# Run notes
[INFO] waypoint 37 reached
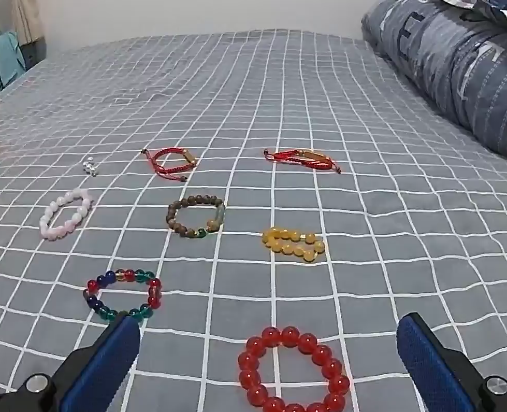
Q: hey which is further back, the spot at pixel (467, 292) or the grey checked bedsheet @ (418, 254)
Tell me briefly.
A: The grey checked bedsheet @ (418, 254), it's more distant.
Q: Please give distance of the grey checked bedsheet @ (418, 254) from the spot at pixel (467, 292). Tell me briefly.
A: I get 6.1 cm.
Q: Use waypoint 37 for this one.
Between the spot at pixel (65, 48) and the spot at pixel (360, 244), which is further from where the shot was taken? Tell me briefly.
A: That's the spot at pixel (65, 48).
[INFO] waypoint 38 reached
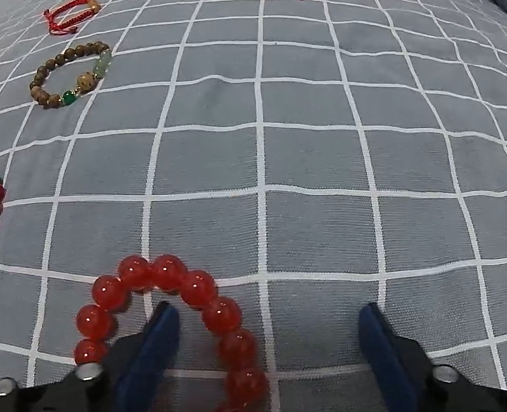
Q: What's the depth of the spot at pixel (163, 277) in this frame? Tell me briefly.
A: Approximately 11.2 cm.
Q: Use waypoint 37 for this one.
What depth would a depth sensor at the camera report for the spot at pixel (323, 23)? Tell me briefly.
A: 106.9 cm or so.
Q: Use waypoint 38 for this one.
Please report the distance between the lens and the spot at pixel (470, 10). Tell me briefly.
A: It's 24.2 cm away.
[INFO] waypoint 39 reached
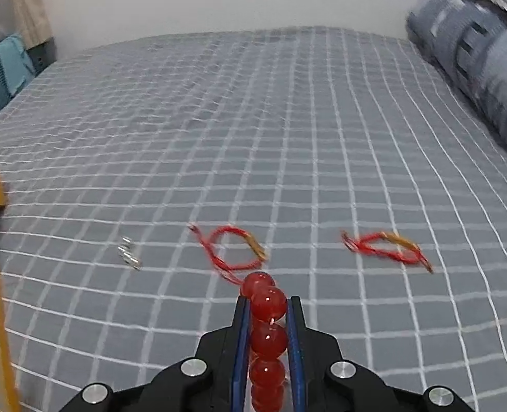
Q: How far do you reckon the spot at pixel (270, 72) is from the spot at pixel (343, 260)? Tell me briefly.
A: Looks like 62.7 cm.
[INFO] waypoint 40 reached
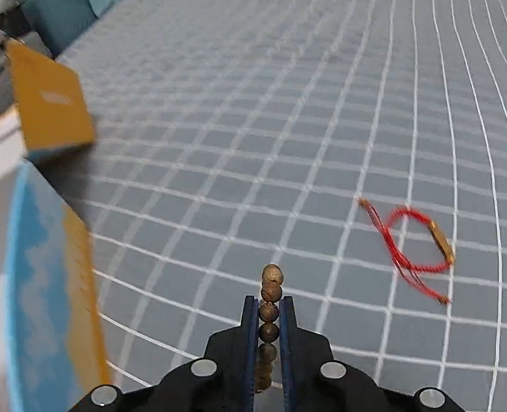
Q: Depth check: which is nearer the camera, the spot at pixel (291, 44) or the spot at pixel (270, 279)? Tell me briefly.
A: I'd say the spot at pixel (270, 279).
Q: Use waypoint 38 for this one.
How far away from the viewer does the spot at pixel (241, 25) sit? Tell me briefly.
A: Close to 19.5 cm.
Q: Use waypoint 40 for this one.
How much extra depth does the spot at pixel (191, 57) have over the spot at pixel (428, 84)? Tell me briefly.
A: The spot at pixel (191, 57) sits 15.0 cm further back.
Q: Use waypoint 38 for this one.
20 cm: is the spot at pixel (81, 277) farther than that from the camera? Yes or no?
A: no
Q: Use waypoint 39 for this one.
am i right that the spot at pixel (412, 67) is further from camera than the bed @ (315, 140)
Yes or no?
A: yes
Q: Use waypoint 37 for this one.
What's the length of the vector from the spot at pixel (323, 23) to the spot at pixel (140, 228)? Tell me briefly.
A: About 112.3 cm.
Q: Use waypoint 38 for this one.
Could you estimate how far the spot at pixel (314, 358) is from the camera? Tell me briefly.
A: It's 9.7 cm away.
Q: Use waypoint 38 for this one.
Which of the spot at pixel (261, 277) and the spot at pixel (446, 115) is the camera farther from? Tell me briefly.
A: The spot at pixel (446, 115) is farther.
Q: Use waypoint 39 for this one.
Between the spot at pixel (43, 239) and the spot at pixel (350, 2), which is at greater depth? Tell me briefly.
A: Farther: the spot at pixel (350, 2)
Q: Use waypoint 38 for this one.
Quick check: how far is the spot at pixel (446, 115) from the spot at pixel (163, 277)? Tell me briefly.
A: My estimate is 16.8 cm.
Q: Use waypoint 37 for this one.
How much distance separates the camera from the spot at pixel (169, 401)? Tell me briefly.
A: It's about 16.8 cm away.
